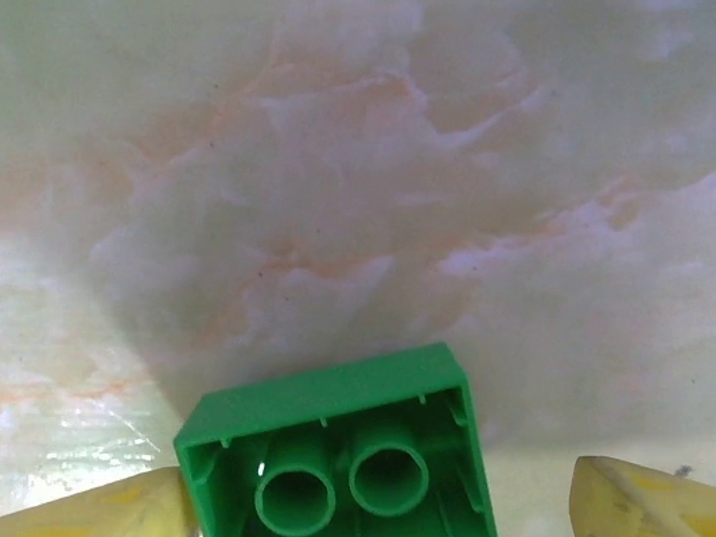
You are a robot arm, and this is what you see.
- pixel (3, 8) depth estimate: 9.3 cm
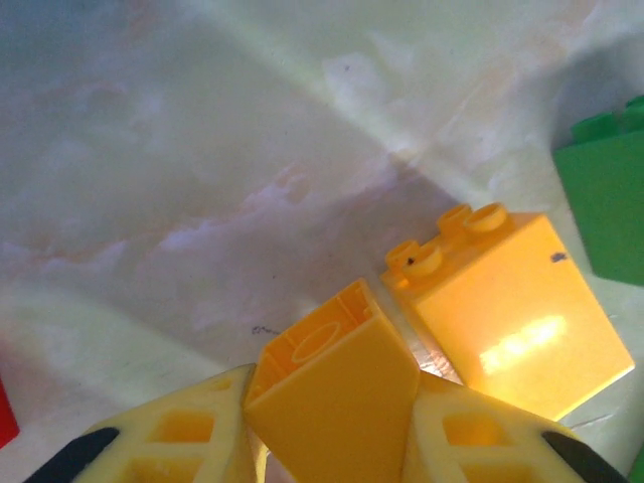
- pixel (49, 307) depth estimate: 10.2 cm
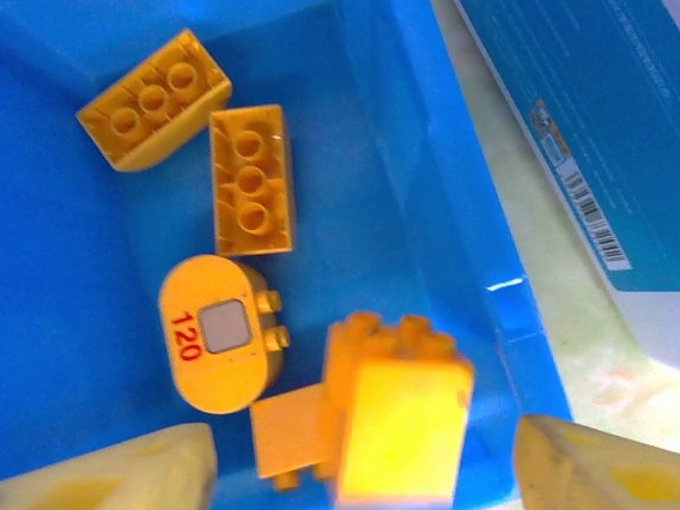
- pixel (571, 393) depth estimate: 20.6 cm
